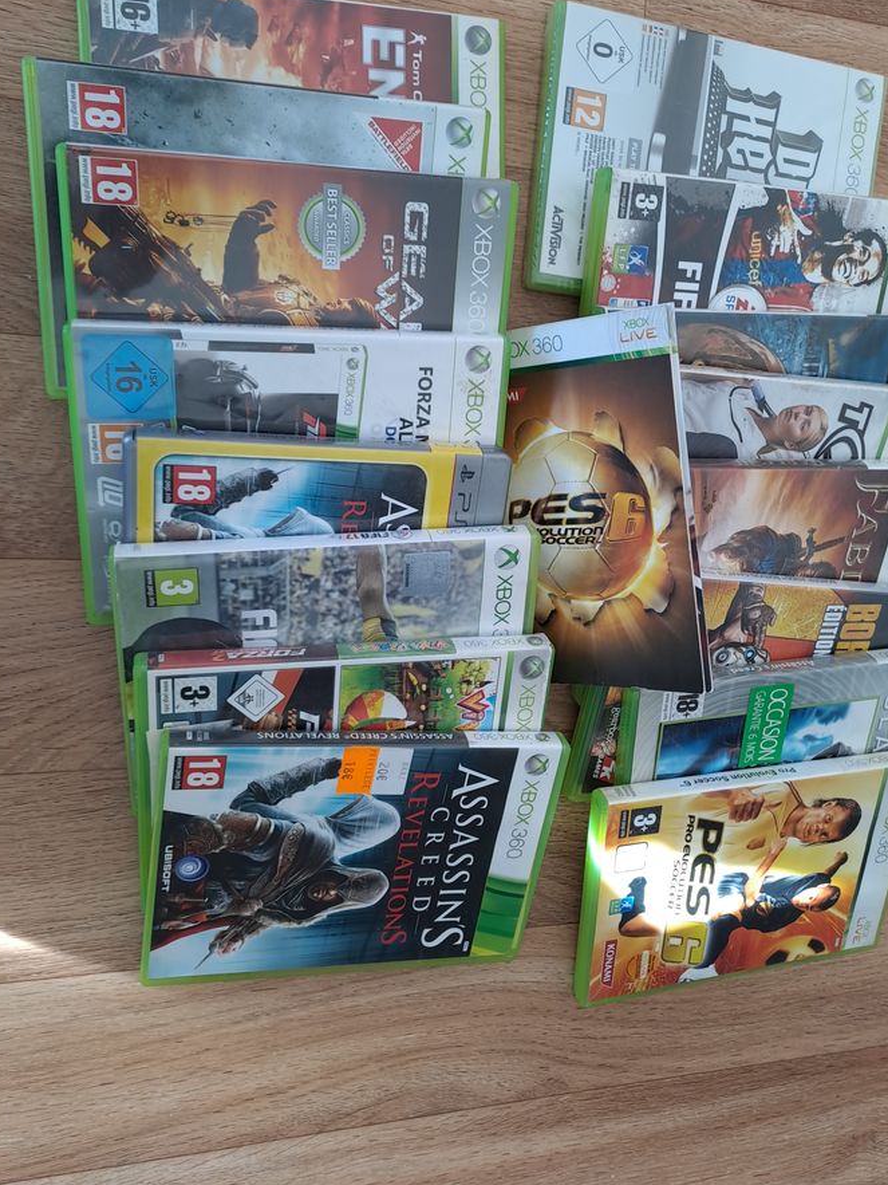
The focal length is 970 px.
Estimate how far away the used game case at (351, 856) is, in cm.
47.1
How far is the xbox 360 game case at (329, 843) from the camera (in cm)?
47.1
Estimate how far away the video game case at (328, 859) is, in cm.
47.1
